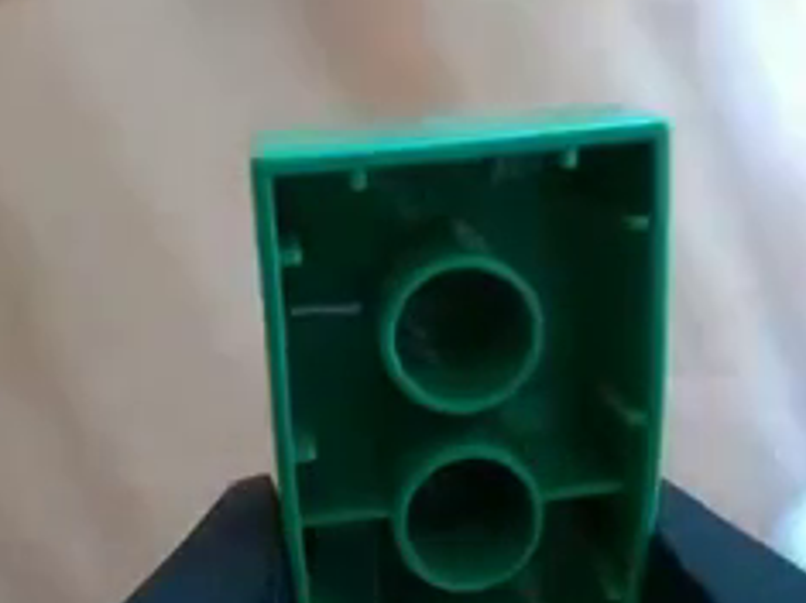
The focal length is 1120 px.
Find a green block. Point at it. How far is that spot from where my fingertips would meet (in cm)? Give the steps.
Where the fingertips would meet: at (449, 527), depth ≈ 10.9 cm
Green block: at (461, 234), depth ≈ 8.8 cm
Forward = object depth - fingertip depth = 8.8 - 10.9 = -2.1 cm
Right of the fingertips ≈ -0.1 cm
Down from the fingertips ≈ -2.7 cm
Distance = √(forward² + right² + down²) = √((-2.1)² + (-0.1)² + (-2.7)²) = 3.4 cm
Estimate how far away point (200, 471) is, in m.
0.24
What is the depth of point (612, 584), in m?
0.09
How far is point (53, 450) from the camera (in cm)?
22.2
